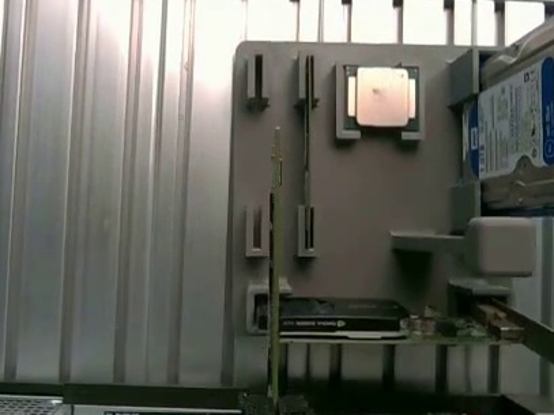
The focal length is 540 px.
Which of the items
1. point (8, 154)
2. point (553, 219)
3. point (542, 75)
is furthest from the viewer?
point (553, 219)

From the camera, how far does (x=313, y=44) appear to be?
403 mm

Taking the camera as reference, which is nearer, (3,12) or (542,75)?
(542,75)

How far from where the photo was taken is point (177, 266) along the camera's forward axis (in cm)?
39.1

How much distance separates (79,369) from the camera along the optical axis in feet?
1.244

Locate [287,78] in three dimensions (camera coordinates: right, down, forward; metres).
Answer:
(0.008, -0.096, 0.398)

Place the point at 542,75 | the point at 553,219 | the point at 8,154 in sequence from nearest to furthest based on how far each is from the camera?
the point at 542,75 < the point at 8,154 < the point at 553,219

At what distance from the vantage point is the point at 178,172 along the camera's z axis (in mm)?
395

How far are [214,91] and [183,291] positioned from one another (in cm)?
15.1

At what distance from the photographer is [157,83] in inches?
15.69

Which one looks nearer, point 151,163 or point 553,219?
point 151,163

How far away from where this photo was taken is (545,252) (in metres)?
0.418

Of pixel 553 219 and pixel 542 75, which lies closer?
pixel 542 75

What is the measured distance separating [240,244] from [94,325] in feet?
0.399

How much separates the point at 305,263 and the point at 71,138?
19.6cm

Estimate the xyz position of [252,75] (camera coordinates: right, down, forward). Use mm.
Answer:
(-18, -93, 378)

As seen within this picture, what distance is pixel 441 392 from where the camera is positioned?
401 millimetres

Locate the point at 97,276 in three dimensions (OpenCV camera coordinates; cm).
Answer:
(-13.2, 5.1, 38.5)

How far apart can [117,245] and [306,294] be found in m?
0.143

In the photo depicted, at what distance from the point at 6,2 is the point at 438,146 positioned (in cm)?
34.3

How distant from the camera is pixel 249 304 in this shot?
355 mm

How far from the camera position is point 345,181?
39.7 cm

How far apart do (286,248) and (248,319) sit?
0.062 metres
